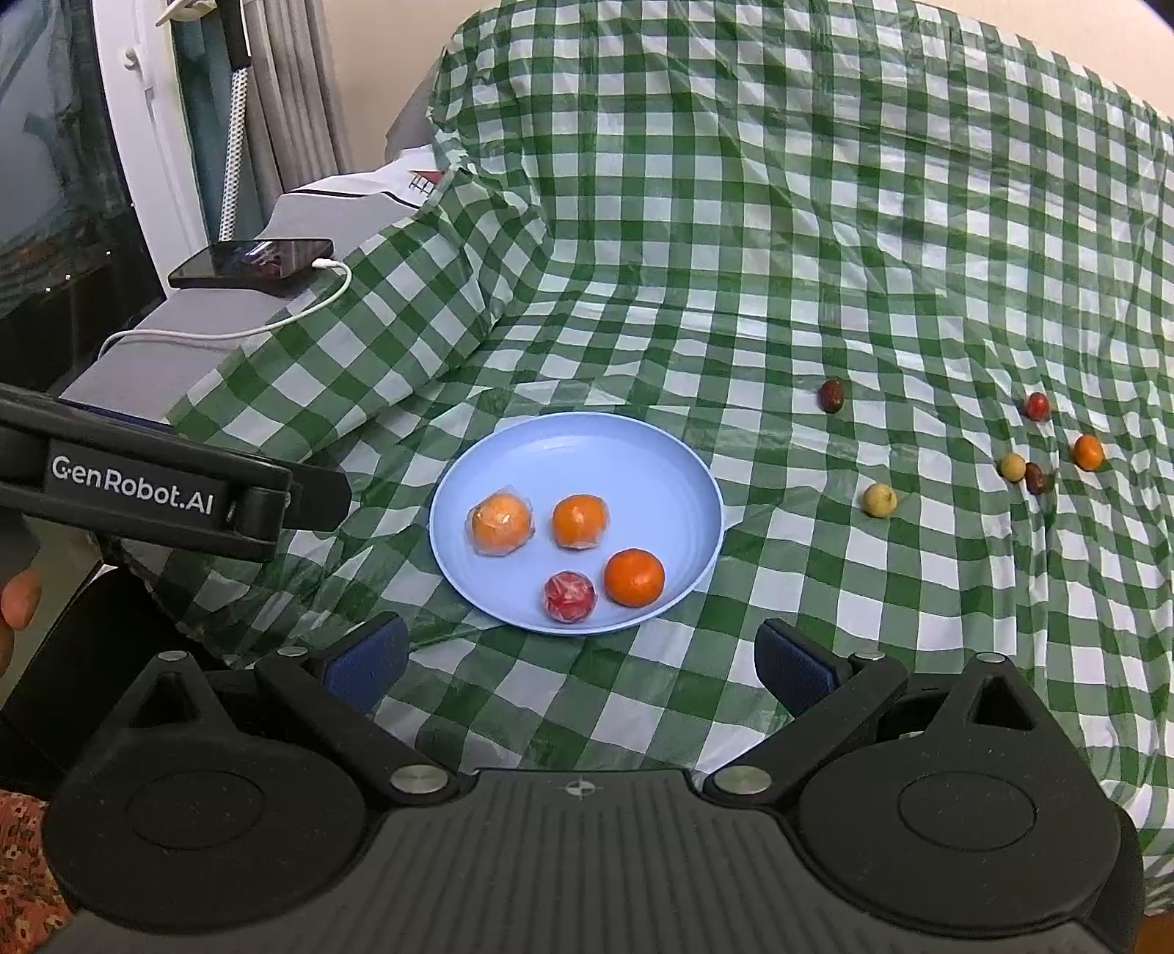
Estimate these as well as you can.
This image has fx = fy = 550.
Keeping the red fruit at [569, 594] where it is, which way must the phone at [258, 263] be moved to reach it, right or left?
right
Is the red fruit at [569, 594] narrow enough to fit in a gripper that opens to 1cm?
No.
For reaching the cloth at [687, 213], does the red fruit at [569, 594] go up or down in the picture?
up
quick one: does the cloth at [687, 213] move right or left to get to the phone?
left
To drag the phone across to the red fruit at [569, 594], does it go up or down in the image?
down
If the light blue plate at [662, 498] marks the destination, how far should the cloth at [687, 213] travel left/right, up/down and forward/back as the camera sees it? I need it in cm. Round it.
left by 7, then down by 34, then back by 21
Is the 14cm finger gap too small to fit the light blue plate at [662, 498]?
Yes.
